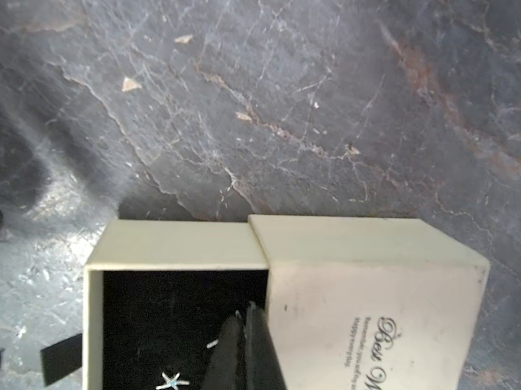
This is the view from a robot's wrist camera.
Prompt: I want to point straight at the cream sleeve at [370, 280]. In my camera view, up or down?
[A] up
[B] down
Response: [A]

Prompt: Is the cream sleeve at [370, 280] on the gripper's right or left side?
[A] right
[B] left
Response: [A]

Prompt: how far is the cream sleeve at [370, 280] in front of gripper along the direction its pointing
[A] 11 mm
[B] 99 mm
[C] 22 mm
[D] 47 mm
Response: [A]

